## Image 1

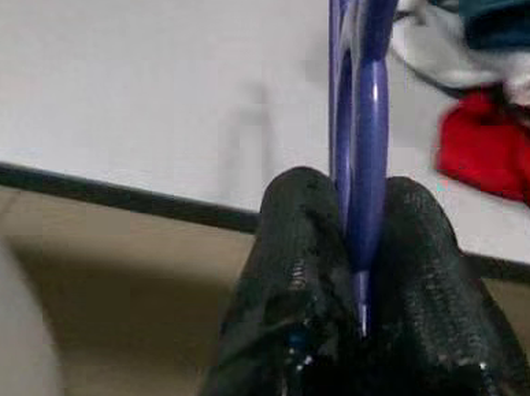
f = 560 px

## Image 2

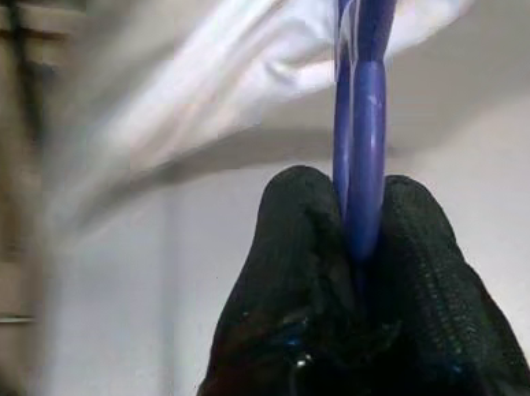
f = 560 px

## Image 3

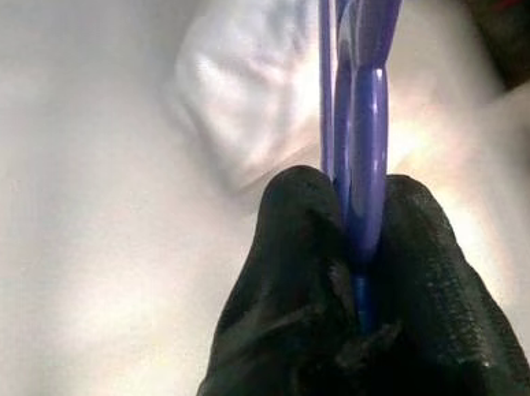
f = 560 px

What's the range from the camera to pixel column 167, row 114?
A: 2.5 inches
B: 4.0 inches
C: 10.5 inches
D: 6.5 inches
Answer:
C
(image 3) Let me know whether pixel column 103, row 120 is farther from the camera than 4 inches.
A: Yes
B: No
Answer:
A
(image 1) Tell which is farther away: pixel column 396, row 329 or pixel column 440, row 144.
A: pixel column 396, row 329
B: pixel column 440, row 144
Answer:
B
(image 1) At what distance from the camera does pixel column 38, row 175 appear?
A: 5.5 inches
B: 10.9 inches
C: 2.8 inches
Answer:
B
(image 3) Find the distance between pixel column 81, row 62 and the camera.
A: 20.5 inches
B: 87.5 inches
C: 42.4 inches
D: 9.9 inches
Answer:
D
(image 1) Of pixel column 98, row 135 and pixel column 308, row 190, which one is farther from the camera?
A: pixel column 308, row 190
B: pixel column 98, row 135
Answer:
B
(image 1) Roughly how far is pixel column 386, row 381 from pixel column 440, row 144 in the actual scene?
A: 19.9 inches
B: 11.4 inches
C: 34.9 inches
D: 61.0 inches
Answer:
B
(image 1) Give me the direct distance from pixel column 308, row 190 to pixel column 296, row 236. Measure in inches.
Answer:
0.4 inches
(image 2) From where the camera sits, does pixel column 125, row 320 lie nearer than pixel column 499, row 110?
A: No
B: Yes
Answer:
B
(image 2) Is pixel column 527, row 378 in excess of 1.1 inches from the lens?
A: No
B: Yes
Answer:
B
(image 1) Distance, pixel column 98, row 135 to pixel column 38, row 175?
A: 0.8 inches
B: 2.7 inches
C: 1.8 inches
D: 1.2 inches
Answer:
C
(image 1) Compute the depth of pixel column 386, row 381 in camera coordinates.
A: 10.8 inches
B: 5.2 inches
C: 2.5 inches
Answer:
C
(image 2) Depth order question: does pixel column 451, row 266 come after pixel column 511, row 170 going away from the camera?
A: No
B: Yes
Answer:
A
